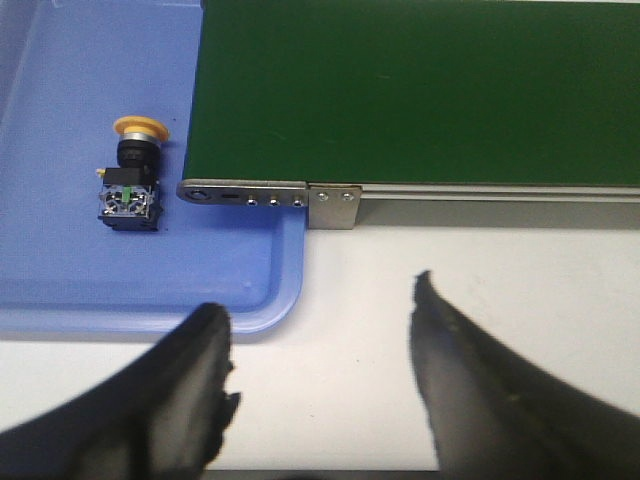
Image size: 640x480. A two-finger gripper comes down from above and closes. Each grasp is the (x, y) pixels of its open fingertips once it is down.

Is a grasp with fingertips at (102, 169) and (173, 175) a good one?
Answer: Yes

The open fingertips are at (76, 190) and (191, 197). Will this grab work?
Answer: No

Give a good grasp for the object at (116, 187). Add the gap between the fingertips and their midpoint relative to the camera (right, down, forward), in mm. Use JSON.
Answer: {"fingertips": [[94, 178], [177, 182]], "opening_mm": 60, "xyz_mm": [-135, -27, 361]}

